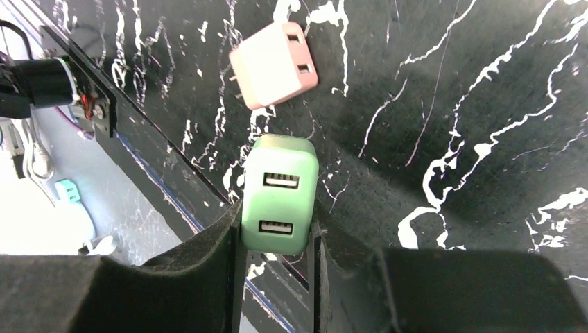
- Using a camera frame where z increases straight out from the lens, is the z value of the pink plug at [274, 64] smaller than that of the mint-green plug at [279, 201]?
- no
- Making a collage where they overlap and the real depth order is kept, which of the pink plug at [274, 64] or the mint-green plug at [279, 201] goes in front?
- the mint-green plug
